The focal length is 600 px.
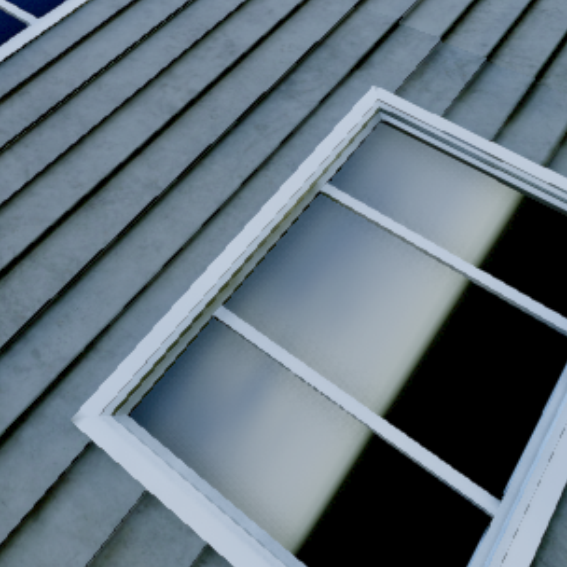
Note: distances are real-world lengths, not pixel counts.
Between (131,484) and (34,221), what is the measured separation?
3.74 ft

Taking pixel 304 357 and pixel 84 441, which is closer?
pixel 84 441

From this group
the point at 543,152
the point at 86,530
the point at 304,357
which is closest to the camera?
the point at 86,530

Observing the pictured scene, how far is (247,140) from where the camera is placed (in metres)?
2.66

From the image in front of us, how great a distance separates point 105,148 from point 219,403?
1263 millimetres

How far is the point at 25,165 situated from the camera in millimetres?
2536

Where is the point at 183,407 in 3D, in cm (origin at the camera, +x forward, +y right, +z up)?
(214, -36, -43)

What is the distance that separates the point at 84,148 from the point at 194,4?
112 centimetres

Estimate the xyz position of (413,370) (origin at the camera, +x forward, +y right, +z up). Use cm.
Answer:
(225, 46, -30)

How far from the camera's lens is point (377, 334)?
2310 millimetres

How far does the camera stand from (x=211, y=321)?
7.54 ft

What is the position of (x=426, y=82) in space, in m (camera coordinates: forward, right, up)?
(2.88, 0.69, 0.98)

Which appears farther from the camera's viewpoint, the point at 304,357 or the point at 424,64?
the point at 424,64

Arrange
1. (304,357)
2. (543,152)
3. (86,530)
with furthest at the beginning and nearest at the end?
(543,152) > (304,357) > (86,530)

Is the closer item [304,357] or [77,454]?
[77,454]

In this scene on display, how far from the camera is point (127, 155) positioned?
8.46ft

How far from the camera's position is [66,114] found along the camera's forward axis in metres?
2.69

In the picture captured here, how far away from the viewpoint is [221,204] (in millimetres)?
2478

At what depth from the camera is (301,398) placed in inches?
86.0

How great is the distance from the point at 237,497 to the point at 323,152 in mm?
1454

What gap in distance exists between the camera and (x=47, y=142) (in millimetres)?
2602

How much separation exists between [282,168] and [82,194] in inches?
34.3

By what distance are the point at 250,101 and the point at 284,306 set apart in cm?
105
